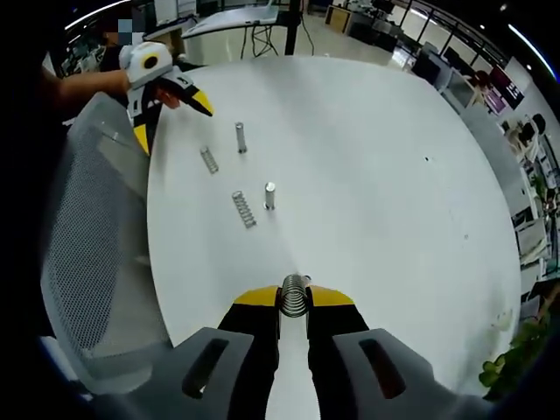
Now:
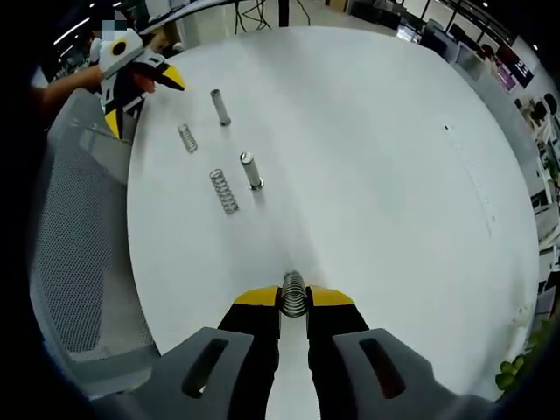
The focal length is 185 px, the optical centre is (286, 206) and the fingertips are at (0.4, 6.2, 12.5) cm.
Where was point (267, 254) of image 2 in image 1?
[277, 261]
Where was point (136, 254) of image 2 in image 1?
[156, 260]
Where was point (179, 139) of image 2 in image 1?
[201, 159]
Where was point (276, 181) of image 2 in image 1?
[285, 204]
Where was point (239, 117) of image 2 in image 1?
[254, 146]
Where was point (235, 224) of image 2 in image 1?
[251, 238]
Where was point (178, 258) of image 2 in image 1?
[199, 264]
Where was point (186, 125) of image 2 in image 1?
[207, 147]
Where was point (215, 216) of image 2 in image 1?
[233, 231]
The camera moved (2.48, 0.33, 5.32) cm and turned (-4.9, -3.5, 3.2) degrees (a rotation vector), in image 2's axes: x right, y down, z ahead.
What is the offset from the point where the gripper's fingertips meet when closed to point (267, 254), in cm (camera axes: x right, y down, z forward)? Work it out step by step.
In image 1: (277, 261)
Lens distortion: small
With the camera's turn undone = (277, 261) rotated by (4.9, 3.5, -3.2) degrees = (291, 244)
Disparity in x = 291 - 267 = 24 px
Pixels from centre = 291 - 286 = 5 px
Depth = (focal length * move right - pixels from centre * move ahead) / disparity = (185 * 2.48 - 5 * 5.32) / 24 = (458.8 - 26.6) / 24 = 432.2 / 24 = 18.0 cm
Right of the camera ≈ -2.0 cm
Down from the camera ≈ 4.8 cm
Offset = (right, down, depth) - fingertips = (-2.0, 4.8, 18.0) - (0.4, 6.2, 12.5) = (-2.4, -1.4, 5.5) cm
If I closed now, would that point be between the fingertips? no
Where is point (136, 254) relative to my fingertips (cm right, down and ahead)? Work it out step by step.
In image 1: (156, 260)
Lens distortion: too large to triangulate
Depth by eye ≈ 17.4 cm
Right of the camera ≈ -19.5 cm
Down from the camera ≈ 6.2 cm
Offset = (right, down, depth) - fingertips = (-19.5, 6.2, 17.4) - (0.4, 6.2, 12.5) = (-19.9, 0.0, 4.9) cm
If I closed now, would that point be between the fingertips? no
